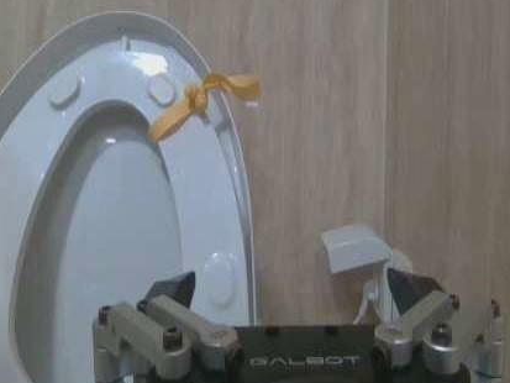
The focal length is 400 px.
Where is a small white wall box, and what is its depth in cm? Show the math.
Pixel: (355, 246)
Edge pixels: (327, 252), (382, 239)
Span in the image = √((382 - 327)² + (252 - 239)²) = 57 px
Real span ≈ 10.7 cm
Distance = focal length · real span / span in the image = 400 · 10.7 / 57 = 75.1 cm
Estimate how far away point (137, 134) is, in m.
0.55
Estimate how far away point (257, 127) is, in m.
0.83
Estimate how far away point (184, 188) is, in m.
0.50
